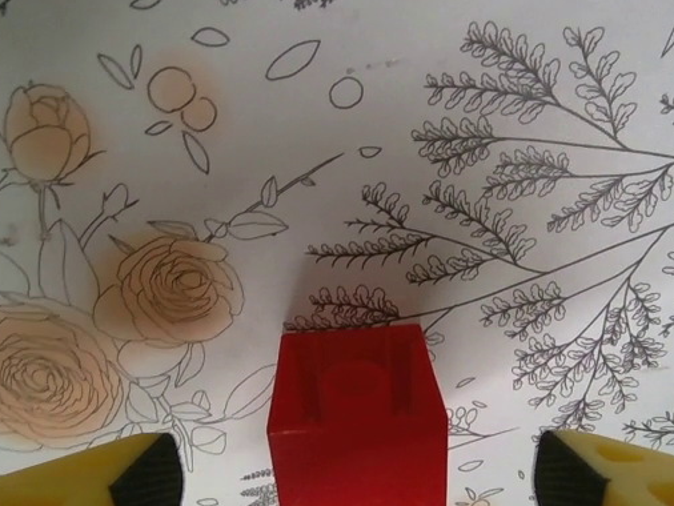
The estimated depth of the surface at 265,239 from the camera is 10.8 cm.
From the camera's viewpoint, the farther of the surface at 626,396 and the surface at 653,141 is the surface at 626,396.
The red lego at pixel 356,464 lies at roughly 9.1 cm from the camera.
Looking through the camera, the surface at 545,485 is about 8.8 cm away.
The surface at 244,308 appears at a camera distance of 11.5 cm.
